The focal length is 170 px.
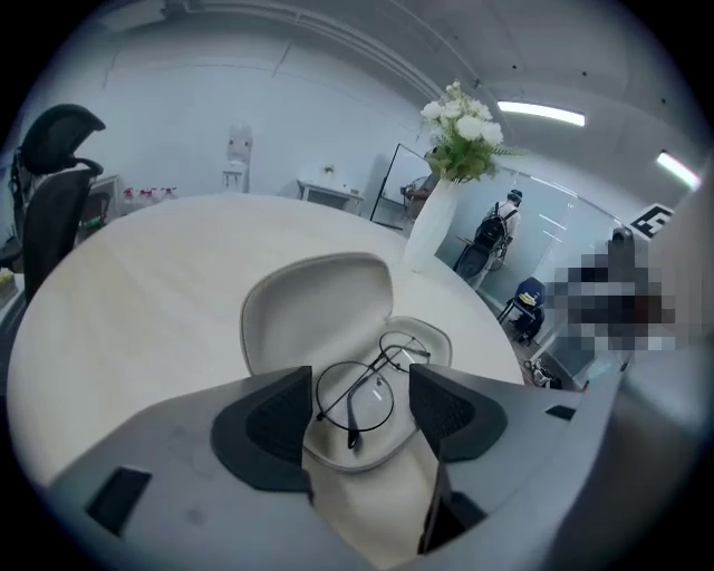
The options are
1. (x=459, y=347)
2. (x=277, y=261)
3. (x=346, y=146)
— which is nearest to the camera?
(x=459, y=347)

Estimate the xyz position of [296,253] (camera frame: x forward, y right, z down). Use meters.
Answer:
(0.290, -0.114, -0.056)

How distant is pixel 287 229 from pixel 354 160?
2.553 m

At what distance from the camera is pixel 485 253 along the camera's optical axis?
1.753m

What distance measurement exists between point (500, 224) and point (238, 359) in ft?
7.905

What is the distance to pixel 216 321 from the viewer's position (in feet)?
0.439

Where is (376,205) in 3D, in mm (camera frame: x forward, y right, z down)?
(2632, 277, -1314)

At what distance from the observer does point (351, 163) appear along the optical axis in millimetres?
2236

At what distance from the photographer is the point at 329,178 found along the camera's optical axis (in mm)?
2256

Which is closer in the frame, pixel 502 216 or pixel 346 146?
pixel 502 216

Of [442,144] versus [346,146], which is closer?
[442,144]

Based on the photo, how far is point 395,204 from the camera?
9.248ft

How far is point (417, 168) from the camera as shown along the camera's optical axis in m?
2.447

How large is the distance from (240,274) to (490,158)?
44.9cm

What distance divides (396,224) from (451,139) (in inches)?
121.89

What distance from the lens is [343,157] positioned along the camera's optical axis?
2.136 meters

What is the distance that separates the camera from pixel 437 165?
10.68 inches

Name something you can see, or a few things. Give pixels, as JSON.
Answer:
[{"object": "beige glasses case", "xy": [320, 305]}]
